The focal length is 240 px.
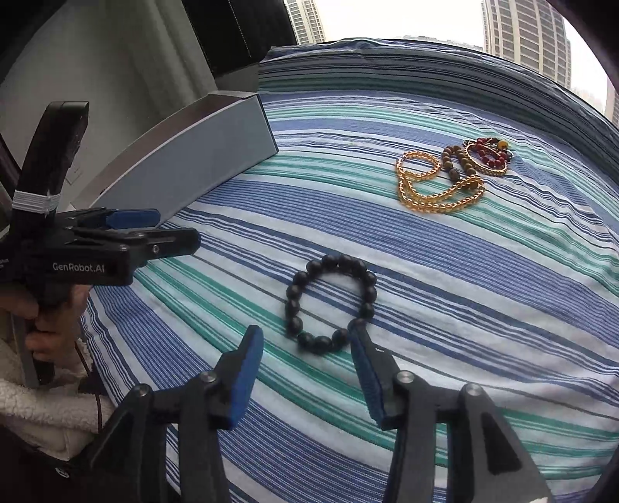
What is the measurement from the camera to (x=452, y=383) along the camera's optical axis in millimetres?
120

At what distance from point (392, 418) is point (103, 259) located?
139 millimetres

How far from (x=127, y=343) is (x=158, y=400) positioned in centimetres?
19.6

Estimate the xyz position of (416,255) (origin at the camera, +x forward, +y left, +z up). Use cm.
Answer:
(18.1, -9.0, 0.9)

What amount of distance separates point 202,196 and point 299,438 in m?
0.316

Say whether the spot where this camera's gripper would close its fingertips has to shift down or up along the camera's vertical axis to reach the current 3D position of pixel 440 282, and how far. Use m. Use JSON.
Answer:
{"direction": "up", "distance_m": 0.024}

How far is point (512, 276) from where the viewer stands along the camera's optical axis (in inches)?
5.73

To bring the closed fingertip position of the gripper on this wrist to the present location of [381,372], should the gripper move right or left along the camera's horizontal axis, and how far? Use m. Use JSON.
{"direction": "right", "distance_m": 0.027}

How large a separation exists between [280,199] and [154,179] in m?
0.174

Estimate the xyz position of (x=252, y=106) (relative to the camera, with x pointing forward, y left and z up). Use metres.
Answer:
(0.255, 0.072, 0.208)

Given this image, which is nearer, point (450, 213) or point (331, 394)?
point (331, 394)

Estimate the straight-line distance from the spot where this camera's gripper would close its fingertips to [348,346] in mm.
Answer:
41

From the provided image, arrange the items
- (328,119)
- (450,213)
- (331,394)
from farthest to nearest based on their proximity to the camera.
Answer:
(328,119)
(450,213)
(331,394)

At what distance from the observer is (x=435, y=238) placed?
0.607 feet

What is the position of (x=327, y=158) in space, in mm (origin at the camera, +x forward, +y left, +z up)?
(289, -26, 142)

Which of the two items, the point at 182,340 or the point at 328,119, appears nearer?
the point at 182,340

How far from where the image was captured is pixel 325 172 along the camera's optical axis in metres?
0.270

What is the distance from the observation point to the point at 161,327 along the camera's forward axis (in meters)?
0.198

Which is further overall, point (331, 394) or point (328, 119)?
point (328, 119)

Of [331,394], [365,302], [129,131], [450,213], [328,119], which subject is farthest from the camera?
[129,131]

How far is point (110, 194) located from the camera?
0.219m

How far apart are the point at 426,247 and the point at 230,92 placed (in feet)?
1.294

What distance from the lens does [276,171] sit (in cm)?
29.7

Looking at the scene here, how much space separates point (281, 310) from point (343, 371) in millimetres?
67

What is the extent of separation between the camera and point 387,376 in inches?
3.09

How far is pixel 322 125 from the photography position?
35.2 cm

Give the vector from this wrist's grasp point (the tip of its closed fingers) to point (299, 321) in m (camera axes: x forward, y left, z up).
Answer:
(0.040, 0.007, -0.003)
